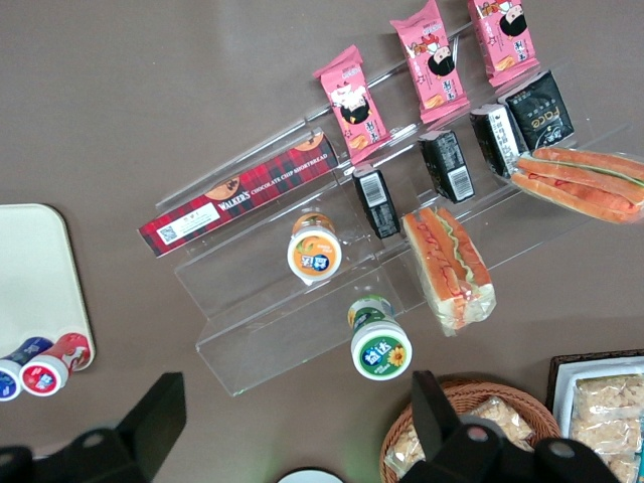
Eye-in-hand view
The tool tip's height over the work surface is 0.412m.
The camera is 0.545m above the work surface.
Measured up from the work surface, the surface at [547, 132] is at 0.122m.
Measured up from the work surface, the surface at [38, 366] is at 0.084m.
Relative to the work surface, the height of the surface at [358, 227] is 0.017m.
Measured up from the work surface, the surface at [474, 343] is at 0.000m.
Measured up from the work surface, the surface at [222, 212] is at 0.111m.
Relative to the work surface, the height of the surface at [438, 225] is 0.183m.
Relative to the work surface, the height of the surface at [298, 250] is 0.174m.
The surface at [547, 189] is 0.189m above the work surface.
